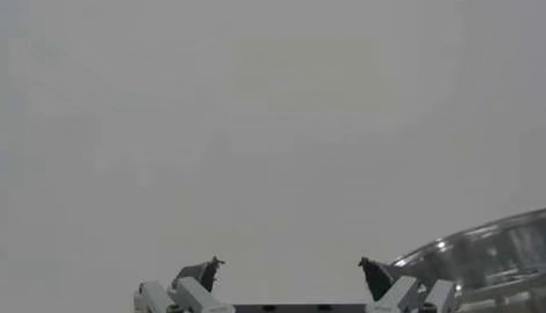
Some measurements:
is pixel (107, 55) more distant from the lens than pixel (430, 0)
Answer:
No.
is pixel (491, 16) more distant from the lens than pixel (286, 169)
Answer:
Yes.
is the camera less than 200 centimetres away from pixel (299, 180)
Answer:
Yes.
Estimate the camera's range to pixel (180, 199).
Answer:
The depth is 70.7 centimetres.
Looking at this photo, what's the depth of pixel (442, 78)?
Answer:
It's 81.0 centimetres away.
Can you estimate how far pixel (299, 180) is from pixel (430, 0)?
Answer:
About 48.2 centimetres.
What distance separates pixel (180, 199) from pixel (286, 169)?
Answer:
Best guess: 20.7 centimetres.
